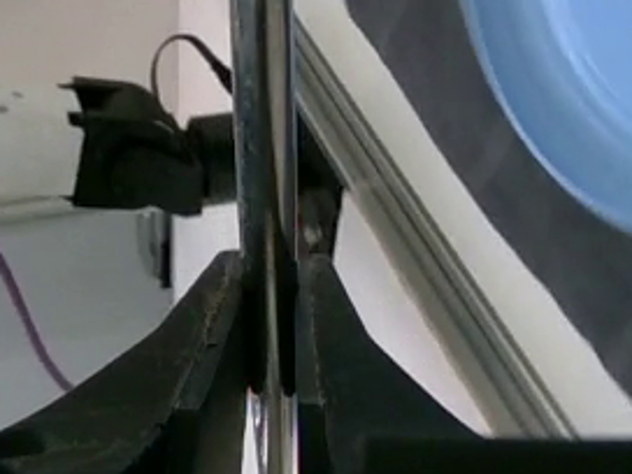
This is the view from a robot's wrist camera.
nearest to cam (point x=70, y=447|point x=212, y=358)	Point x=70, y=447.
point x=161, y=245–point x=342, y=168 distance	509 mm.
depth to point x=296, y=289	123 mm.
